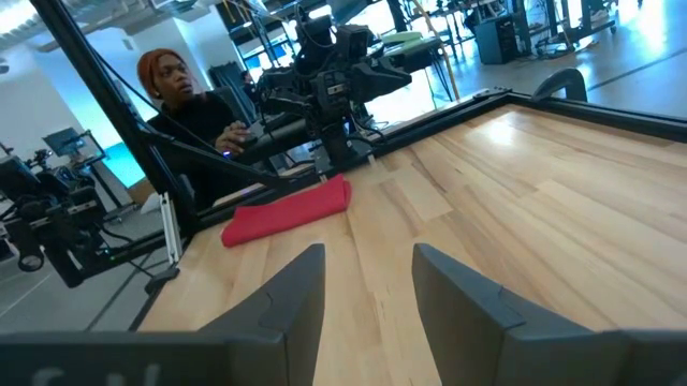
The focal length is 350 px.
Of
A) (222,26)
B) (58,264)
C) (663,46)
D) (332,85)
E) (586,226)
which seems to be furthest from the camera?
(222,26)

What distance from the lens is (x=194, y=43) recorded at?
4907 mm

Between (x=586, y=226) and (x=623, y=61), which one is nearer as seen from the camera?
(x=586, y=226)

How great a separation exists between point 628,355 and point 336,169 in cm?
69.3

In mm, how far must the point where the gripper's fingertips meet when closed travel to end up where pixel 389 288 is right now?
269

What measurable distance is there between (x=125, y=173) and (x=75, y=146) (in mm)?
611

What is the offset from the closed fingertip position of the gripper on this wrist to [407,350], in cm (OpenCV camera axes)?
(4.5, 11.1, 17.9)

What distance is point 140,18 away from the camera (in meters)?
4.63

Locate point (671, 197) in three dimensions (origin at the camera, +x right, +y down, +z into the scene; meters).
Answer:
(0.312, 0.002, 0.324)

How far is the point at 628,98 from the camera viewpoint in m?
2.45

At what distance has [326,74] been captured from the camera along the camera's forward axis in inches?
20.64

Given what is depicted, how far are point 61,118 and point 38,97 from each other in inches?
12.46

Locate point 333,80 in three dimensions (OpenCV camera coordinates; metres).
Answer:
(-0.012, -0.176, 0.533)

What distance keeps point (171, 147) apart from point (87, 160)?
4578 millimetres

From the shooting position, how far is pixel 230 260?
1.890 ft

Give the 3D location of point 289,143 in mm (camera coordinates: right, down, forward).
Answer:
(-163, -164, 1096)

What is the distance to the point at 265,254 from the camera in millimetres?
541

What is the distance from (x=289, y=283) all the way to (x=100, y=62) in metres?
0.76

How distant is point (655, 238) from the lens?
291 mm

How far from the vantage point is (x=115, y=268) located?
78.0 centimetres

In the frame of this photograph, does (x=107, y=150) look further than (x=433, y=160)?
Yes

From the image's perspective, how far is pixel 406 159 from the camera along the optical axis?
2.201ft

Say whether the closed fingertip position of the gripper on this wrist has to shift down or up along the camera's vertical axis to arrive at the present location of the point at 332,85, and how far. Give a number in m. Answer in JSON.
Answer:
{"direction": "up", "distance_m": 0.188}

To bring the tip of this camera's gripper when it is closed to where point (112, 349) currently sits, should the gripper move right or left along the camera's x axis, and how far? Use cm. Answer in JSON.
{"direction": "left", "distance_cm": 3.3}

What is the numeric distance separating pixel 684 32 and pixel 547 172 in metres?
4.13

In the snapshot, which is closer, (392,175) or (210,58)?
(392,175)

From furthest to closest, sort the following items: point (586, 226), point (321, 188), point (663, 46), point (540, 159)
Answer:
point (663, 46), point (321, 188), point (540, 159), point (586, 226)
